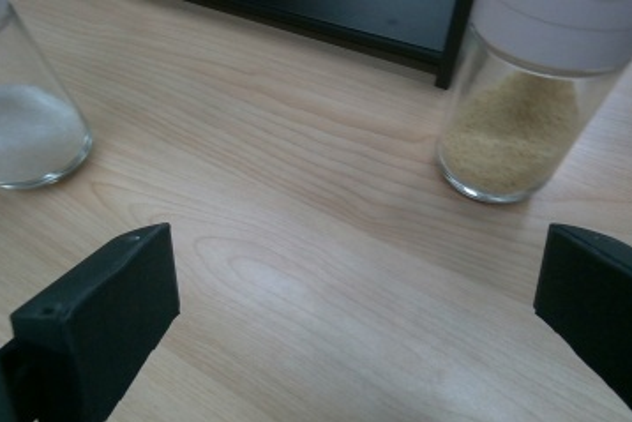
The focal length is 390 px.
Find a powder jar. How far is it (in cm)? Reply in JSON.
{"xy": [549, 48], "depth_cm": 12.9}
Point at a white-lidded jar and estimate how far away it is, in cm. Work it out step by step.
Position in the image: (20, 128)
Endpoints: (21, 23), (21, 188)
Apparent span = 188 − 23 = 165 px
Physical span ≈ 7.9 cm
Depth = focal length × physical span ÷ apparent span = 390 × 7.9 ÷ 165 = 18.7 cm
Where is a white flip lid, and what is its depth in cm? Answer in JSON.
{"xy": [578, 36], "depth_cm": 12.3}
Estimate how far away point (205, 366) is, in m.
0.153
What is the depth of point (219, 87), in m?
0.264
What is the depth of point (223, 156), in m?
0.224
